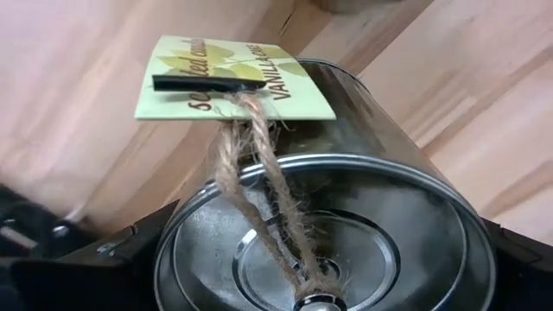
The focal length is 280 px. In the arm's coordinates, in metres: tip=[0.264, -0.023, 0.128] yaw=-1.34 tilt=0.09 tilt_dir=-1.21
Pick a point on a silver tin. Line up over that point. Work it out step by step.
Silver tin: pixel (346, 215)
Where the gripper would land: (304, 207)
Offset right in the picture ≈ 0.006 m
Offset up in the picture ≈ 0.014 m, after correcting for the viewing angle (in raw pixels, the point is below the landing spot)
Picture right, in the arm's axes = (cos(yaw), sin(yaw)) = (cos(-1.34), sin(-1.34)) = (0.229, -0.973)
Picture up, in the arm's axes = (-sin(yaw), cos(yaw)) = (0.973, 0.229)
Move = offset right · picture right + offset up · picture up = 0.006 · (0.229, -0.973) + 0.014 · (0.973, 0.229) = (0.015, -0.003) m
New position = tip + move = (0.264, -0.023) + (0.015, -0.003) = (0.279, -0.026) m
Length of the move = √(0.015² + (-0.003)²) = 0.015 m
Lined up before the move (within 0.02 m)? 0.015 < 0.02, so yes
